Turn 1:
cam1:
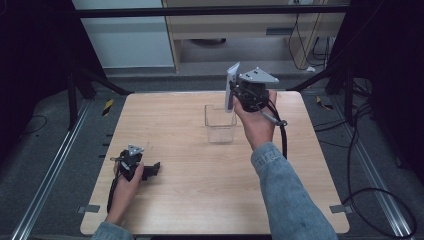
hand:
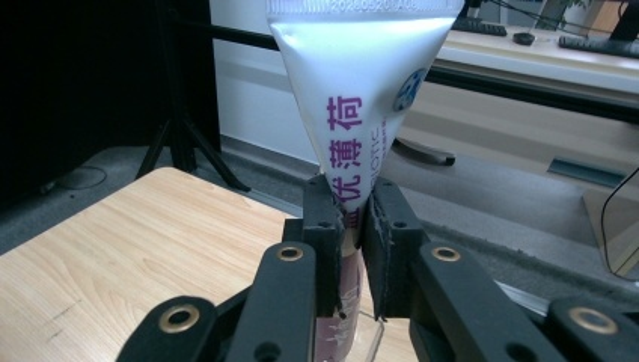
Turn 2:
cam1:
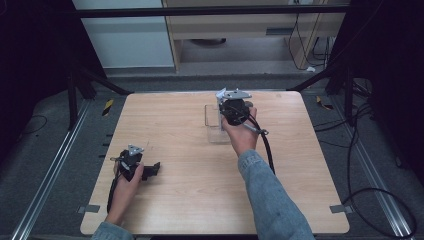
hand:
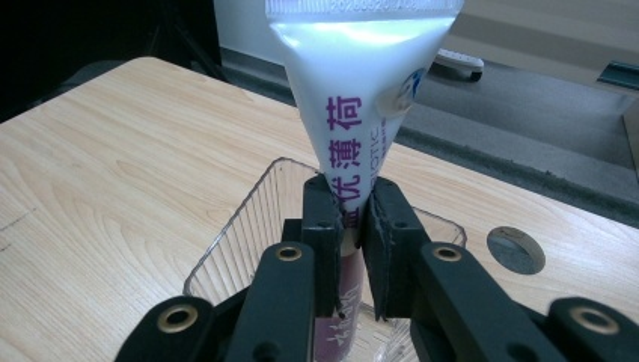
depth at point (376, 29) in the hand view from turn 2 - 68 millimeters.
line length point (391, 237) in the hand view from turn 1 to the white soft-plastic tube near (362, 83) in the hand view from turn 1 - 36 millimeters.
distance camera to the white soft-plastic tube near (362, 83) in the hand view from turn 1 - 73 millimeters.
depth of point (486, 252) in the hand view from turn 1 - 1340 millimeters.
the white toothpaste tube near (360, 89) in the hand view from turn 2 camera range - 72 millimeters.
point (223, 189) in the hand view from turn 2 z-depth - 325 millimeters.
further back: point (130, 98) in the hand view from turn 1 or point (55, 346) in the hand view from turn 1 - Point (130, 98) in the hand view from turn 1.
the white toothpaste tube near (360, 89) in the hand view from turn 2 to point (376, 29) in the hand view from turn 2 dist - 12 millimeters.
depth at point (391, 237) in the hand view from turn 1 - 76 millimeters.
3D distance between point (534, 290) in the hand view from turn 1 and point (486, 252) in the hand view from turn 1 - 208 millimeters.
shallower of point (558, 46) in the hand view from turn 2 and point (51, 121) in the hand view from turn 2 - Point (51, 121) in the hand view from turn 2.
